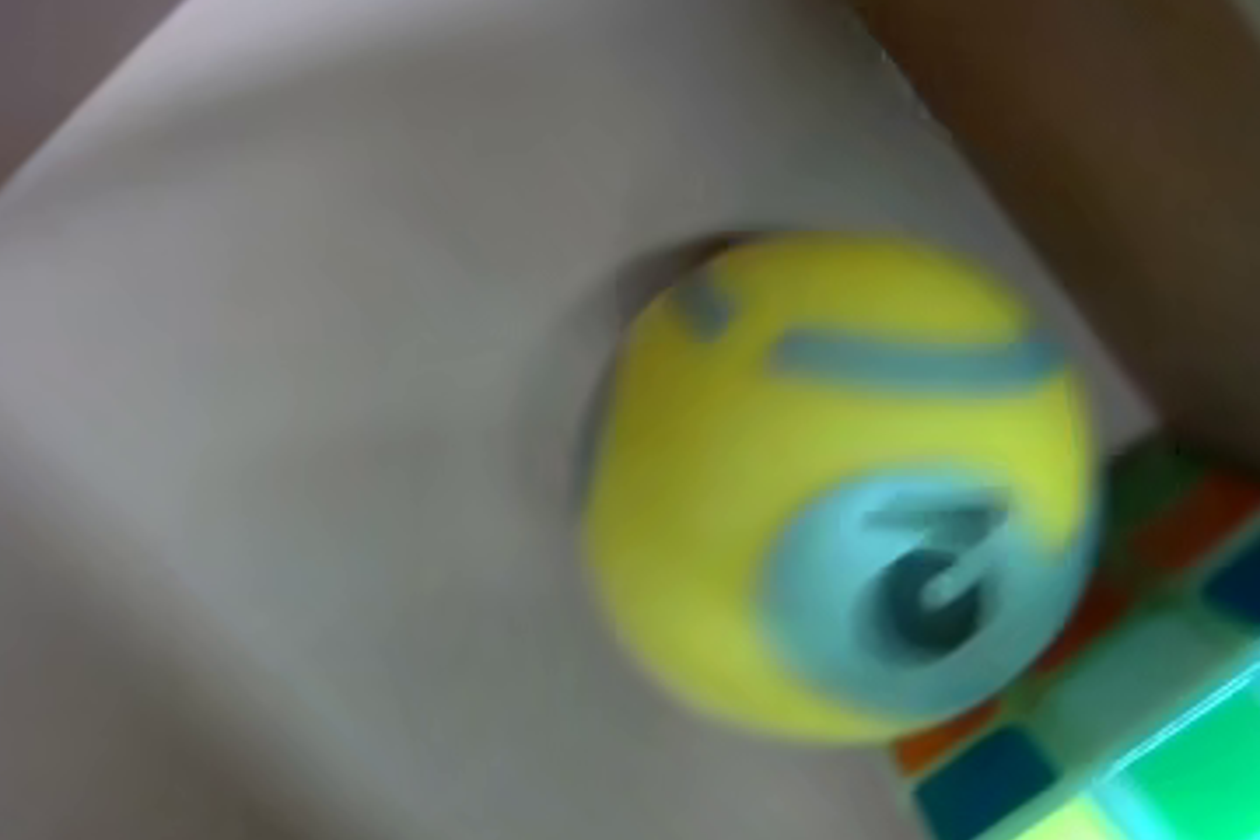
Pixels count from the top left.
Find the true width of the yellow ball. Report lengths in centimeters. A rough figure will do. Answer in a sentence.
The physical width of the yellow ball comes out to 5 centimeters.
